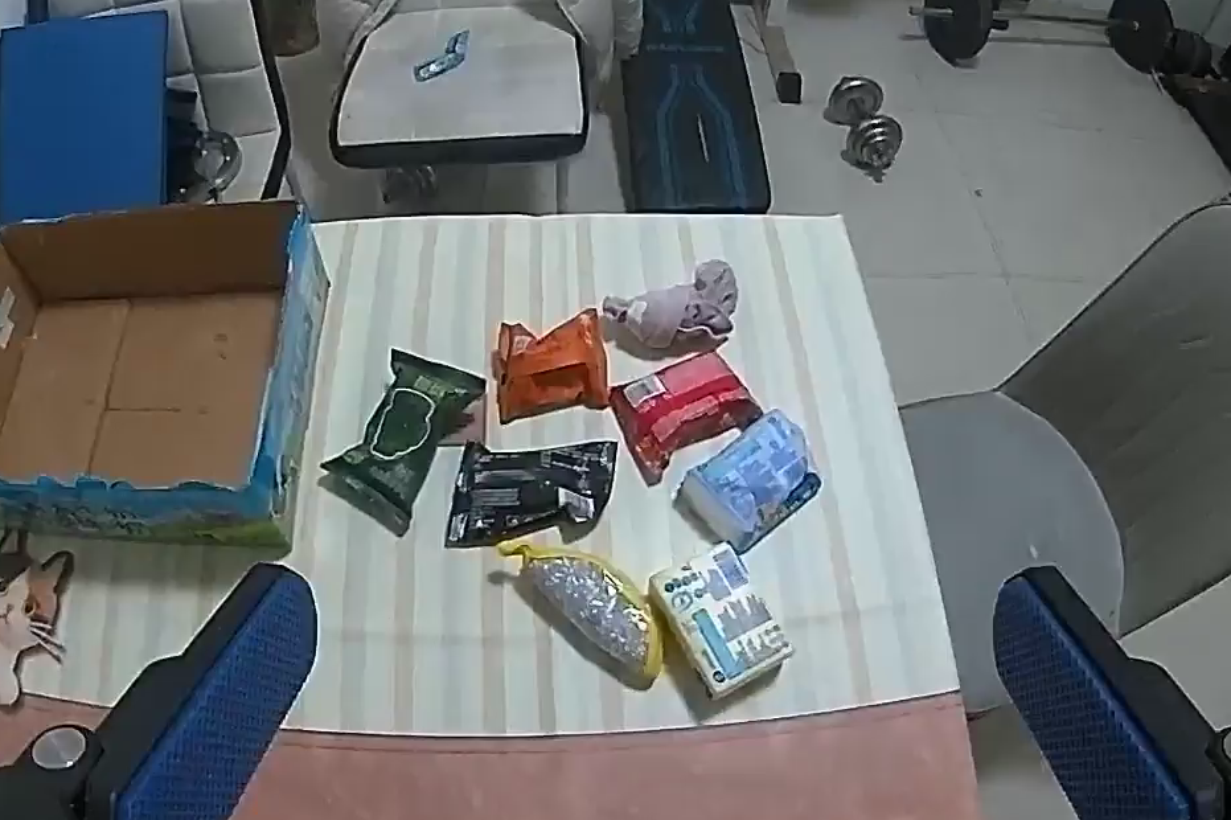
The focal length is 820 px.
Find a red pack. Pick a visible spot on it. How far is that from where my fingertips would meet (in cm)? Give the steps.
Where the fingertips would meet: pixel (656, 557), depth ≈ 12.9 cm
Red pack: pixel (685, 402), depth ≈ 60.0 cm
Forward = object depth - fingertip depth = 60.0 - 12.9 = 47.1 cm
Right of the fingertips ≈ 2.5 cm
Down from the fingertips ≈ 1.5 cm
Straight-line distance = √(forward² + right² + down²) = √(47.1² + 2.5² + 1.5²) = 47.2 cm
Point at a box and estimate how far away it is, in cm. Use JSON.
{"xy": [127, 367], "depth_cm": 59.1}
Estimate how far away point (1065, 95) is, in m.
2.162
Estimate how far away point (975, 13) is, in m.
1.992
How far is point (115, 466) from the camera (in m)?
0.543
